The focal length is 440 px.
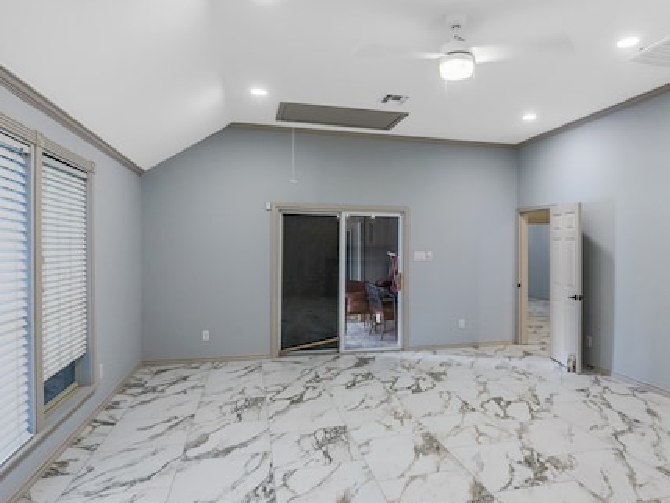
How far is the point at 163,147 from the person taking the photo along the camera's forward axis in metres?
4.51

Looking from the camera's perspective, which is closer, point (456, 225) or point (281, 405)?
point (281, 405)

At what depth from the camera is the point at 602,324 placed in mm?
4407

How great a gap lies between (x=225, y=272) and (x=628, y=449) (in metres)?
4.19

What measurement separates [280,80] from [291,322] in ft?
9.44

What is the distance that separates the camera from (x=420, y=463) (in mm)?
2744

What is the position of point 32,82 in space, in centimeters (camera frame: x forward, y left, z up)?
(245, 158, 89)

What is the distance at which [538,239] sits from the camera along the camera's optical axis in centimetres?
1043

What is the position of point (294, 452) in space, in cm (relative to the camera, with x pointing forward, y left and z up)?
(299, 26, -135)

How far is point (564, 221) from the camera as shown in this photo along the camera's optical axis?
4.70 metres

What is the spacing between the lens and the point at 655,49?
2.84 metres

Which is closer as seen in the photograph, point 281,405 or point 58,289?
point 58,289

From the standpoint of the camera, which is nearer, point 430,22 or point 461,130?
point 430,22

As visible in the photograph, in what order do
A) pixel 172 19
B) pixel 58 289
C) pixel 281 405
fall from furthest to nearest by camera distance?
pixel 281 405 → pixel 58 289 → pixel 172 19

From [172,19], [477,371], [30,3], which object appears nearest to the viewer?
[30,3]

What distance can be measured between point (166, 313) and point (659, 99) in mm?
5467

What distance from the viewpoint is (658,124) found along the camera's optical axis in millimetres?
3714

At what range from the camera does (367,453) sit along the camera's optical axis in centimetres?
291

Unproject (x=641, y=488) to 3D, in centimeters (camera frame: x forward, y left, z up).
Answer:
(232, -174, -134)

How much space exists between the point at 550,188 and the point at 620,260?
4.49 feet

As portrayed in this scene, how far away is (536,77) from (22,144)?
3.61 meters

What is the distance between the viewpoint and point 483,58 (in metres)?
3.14

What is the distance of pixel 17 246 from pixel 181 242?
2540mm
